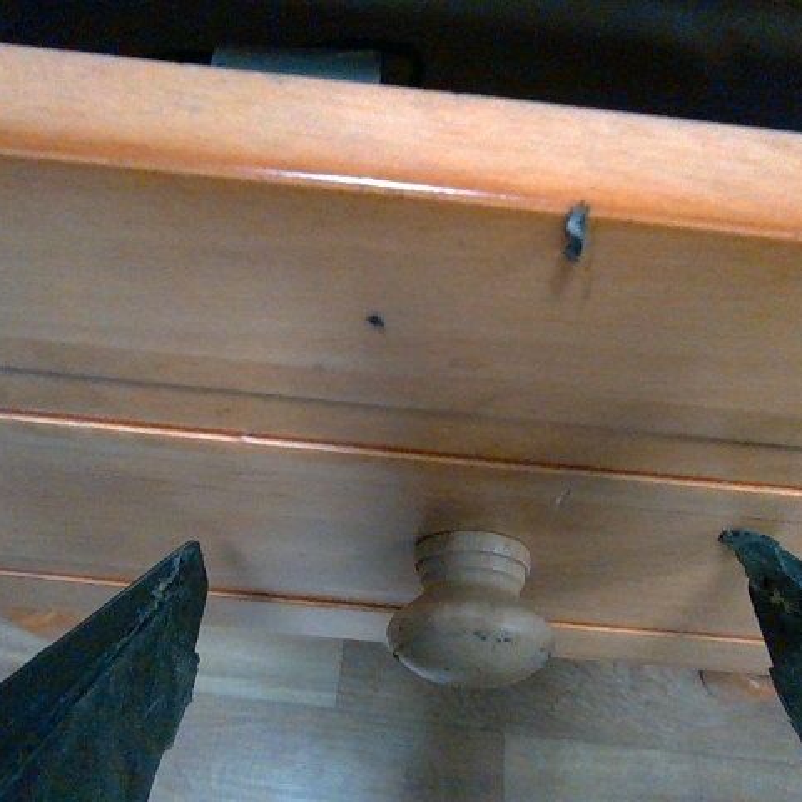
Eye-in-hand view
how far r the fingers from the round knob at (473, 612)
0.4 inches
